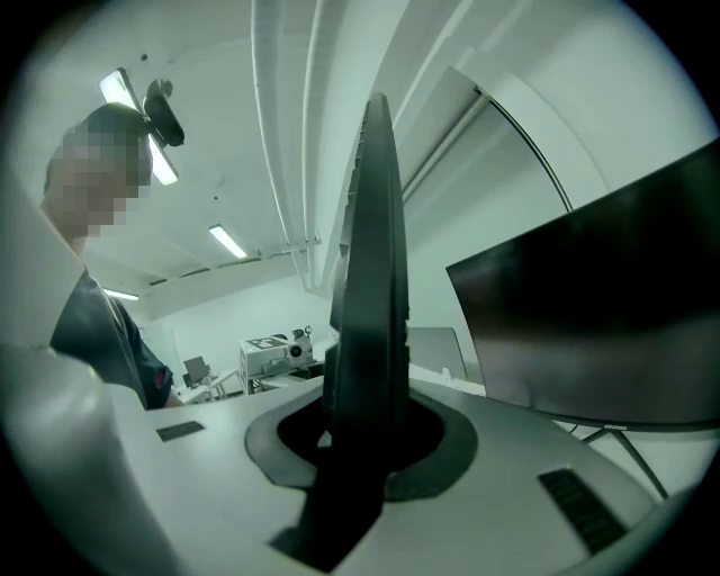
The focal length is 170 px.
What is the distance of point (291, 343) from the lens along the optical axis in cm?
21.6

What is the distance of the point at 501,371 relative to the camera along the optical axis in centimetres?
28.6

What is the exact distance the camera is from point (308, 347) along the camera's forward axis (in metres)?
0.230

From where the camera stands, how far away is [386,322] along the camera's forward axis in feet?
0.217

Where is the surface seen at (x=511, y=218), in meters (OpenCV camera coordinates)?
(0.556, -0.261, 0.481)

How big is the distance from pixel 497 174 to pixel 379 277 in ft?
2.537

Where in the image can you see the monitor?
(597, 304)

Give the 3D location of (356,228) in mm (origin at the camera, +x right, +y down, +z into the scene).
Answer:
(-3, -30, 83)

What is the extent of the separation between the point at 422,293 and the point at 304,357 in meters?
0.964

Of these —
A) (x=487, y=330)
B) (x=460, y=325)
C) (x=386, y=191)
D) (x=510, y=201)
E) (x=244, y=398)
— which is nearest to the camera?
(x=244, y=398)

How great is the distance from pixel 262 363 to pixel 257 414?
6.23 inches

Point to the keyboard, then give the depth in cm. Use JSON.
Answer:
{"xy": [372, 259], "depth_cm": 7.6}

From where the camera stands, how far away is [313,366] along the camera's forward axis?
21.4cm

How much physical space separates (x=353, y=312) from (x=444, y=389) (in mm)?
61

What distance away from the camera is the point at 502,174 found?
0.451 meters

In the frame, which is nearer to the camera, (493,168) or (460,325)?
(493,168)

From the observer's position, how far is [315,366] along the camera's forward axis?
214mm

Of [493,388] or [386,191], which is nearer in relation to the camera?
[386,191]

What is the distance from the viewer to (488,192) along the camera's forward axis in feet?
1.730
